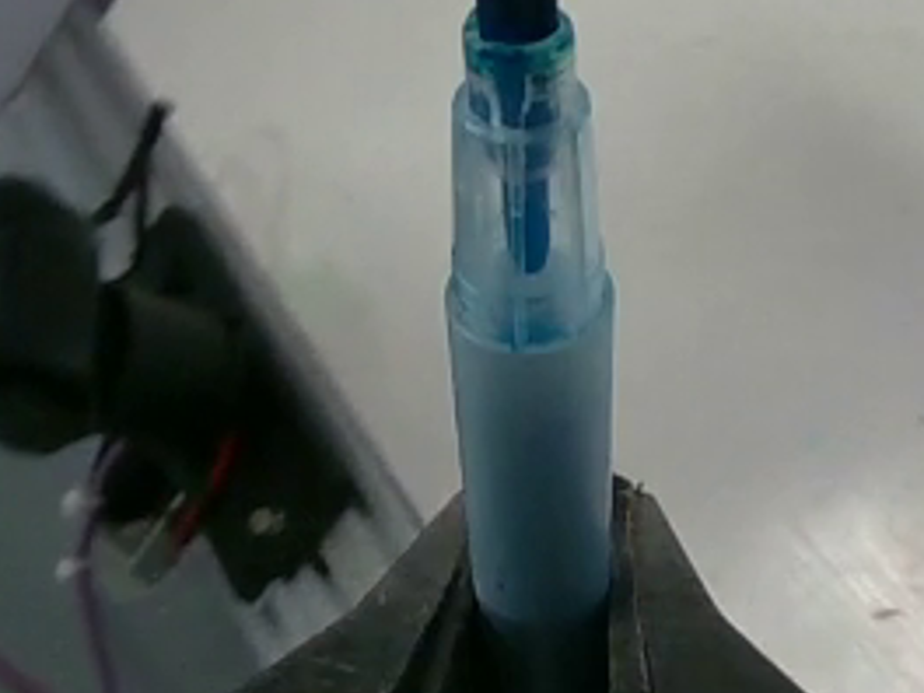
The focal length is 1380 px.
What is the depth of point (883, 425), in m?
0.40
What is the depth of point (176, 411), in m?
0.55
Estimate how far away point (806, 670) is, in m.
0.40
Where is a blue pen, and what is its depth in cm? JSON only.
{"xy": [526, 299], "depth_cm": 9.4}
